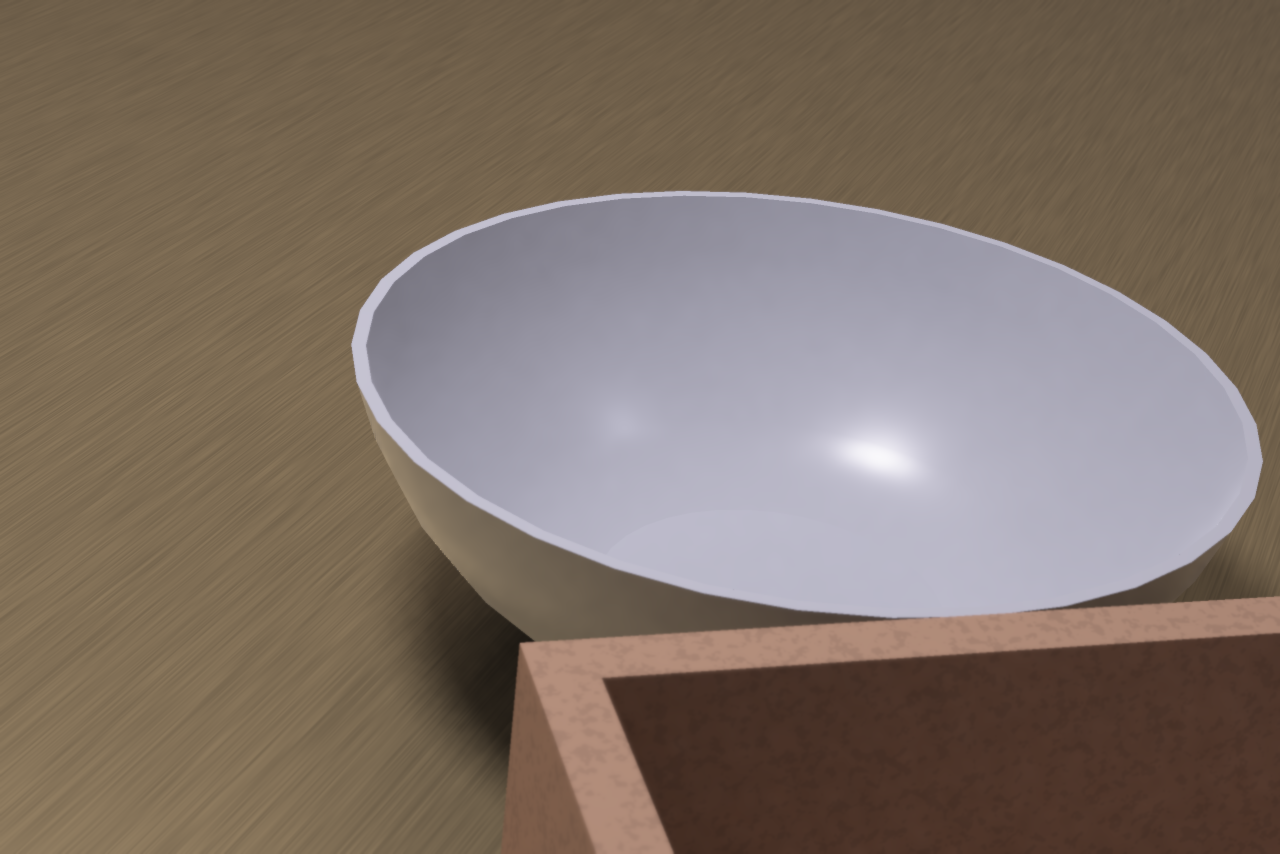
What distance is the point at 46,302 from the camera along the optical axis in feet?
1.966

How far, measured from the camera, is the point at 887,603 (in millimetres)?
499

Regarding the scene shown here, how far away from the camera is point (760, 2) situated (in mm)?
909

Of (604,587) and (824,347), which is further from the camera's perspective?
(824,347)

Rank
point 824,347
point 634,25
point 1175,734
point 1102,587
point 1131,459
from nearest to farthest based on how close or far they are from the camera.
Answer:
point 1175,734 < point 1102,587 < point 1131,459 < point 824,347 < point 634,25

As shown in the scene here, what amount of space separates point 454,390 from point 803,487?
93 mm

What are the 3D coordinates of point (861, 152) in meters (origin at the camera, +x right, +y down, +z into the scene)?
(0.077, -0.096, 0.766)

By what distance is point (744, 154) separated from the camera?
752 mm

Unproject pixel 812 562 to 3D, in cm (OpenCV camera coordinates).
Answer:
(4.0, 3.2, 51.2)

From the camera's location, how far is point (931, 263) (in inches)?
21.48

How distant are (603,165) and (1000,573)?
27.2 centimetres

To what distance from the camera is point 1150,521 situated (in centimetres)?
48.2

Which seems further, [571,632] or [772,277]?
[772,277]

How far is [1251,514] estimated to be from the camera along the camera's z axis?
0.563 metres

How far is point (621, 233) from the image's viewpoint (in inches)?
21.31

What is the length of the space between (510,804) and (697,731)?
34 mm

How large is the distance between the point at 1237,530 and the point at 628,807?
28.9 centimetres

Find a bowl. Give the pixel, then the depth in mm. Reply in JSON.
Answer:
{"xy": [790, 420], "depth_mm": 547}
